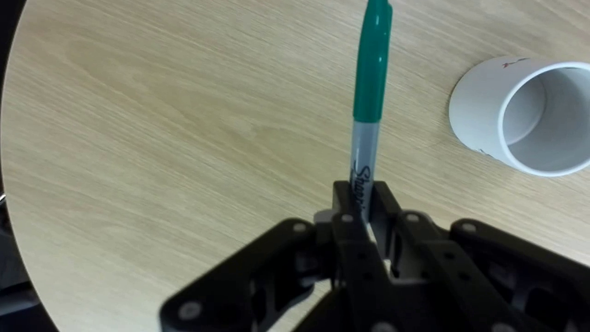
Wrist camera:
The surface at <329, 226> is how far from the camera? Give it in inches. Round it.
5 in.
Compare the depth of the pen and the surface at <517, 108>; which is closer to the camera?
The pen.
